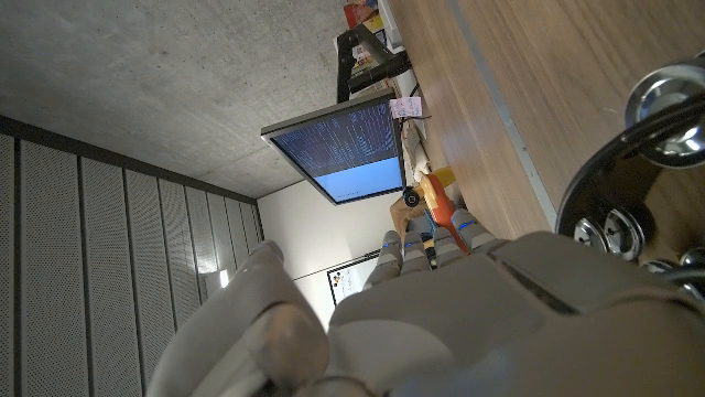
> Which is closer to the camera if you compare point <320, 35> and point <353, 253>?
point <320, 35>
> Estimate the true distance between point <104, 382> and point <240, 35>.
153.4cm
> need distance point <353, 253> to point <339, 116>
173.7cm
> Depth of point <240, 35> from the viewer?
105.3cm
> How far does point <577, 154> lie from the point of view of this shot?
17.9cm
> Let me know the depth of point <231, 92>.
130.6cm
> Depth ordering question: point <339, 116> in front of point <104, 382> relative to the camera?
yes
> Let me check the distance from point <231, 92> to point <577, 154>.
149.5cm
